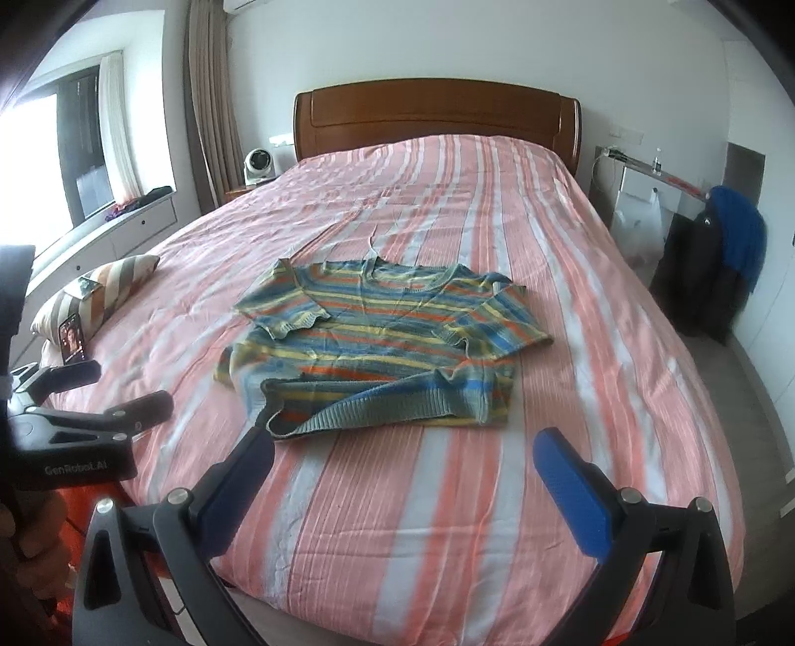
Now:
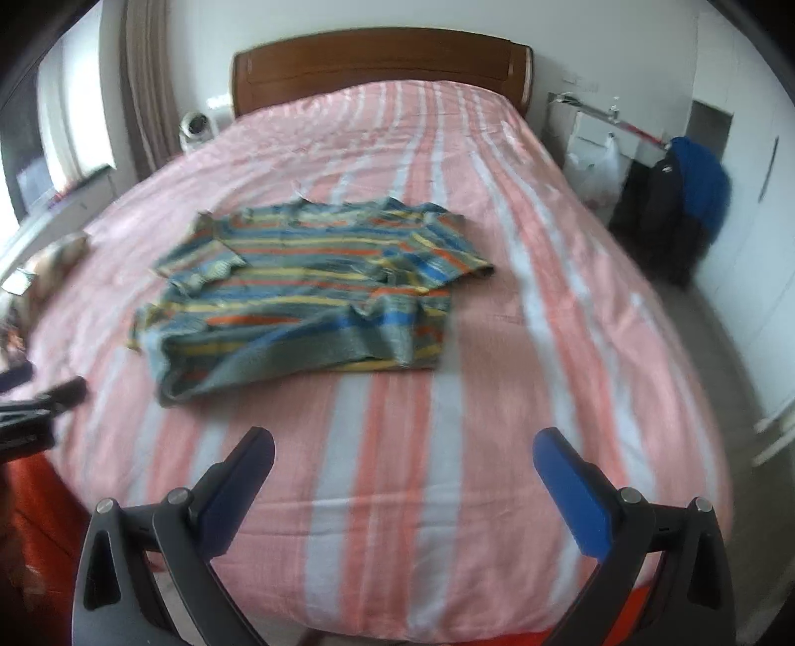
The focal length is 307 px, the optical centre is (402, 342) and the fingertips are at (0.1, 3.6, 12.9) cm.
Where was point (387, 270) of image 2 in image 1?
[464, 339]
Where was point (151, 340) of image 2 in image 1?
[249, 380]
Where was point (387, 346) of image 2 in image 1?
[468, 407]
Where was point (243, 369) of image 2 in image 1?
[342, 418]
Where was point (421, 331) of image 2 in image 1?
[495, 396]
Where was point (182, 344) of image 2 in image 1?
[281, 388]
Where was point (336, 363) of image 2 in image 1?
[423, 418]
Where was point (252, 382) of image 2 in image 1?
[348, 429]
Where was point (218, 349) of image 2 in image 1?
[316, 396]
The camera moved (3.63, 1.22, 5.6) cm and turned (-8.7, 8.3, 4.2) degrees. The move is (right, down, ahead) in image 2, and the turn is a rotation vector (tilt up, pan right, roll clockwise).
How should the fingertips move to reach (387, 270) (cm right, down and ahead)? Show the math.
Match in image 1: (464, 339)
Lens distortion: small
Without the rotation = (464, 339) rotated by (8.7, -8.3, -4.2) degrees = (417, 289)
Disparity in x = 417 - 387 = 30 px
Pixels from centre = 417 - 402 = 15 px
Depth = (focal length * move right - pixels from centre * move ahead) / disparity = (307 * 3.63 - 15 * 5.6) / 30 = (1114.41 - 84) / 30 = 1030.41 / 30 = 34.3 cm
Right of the camera: about -1.7 cm
Down from the camera: about -8.2 cm
Offset = (right, down, depth) - fingertips = (-1.7, -8.2, 34.3) - (0.1, 3.6, 12.9) = (-1.8, -11.8, 21.4) cm
If I closed now, would that point be between the fingertips? no
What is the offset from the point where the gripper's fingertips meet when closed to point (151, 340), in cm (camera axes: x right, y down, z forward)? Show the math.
Match in image 1: (249, 380)
Lens distortion: too large to triangulate
Depth by eye: about 22.5 cm
Right of the camera: about -24.4 cm
Down from the camera: about -0.2 cm
Offset = (right, down, depth) - fingertips = (-24.4, -0.2, 22.5) - (0.1, 3.6, 12.9) = (-24.5, -3.8, 9.6) cm
If I closed now, would that point be between the fingertips? no
